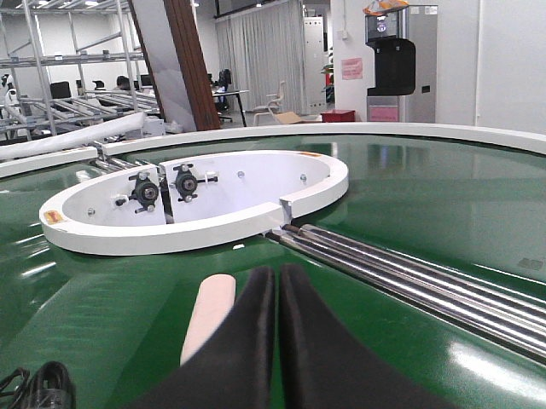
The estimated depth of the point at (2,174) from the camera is 129 centimetres.
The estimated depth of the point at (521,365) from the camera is 36 centimetres.
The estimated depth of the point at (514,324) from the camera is 41 centimetres.
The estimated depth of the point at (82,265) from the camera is 63 centimetres.
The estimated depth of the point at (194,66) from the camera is 202 centimetres.
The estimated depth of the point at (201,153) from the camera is 150 centimetres.
